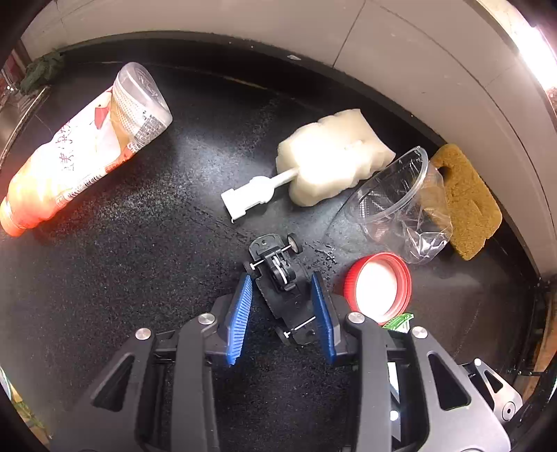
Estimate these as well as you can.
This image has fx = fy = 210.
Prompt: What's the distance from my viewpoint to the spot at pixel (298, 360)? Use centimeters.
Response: 12.2 centimetres

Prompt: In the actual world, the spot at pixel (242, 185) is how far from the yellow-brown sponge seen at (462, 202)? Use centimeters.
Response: 18.6 centimetres

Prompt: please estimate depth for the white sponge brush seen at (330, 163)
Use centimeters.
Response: 12.6 centimetres

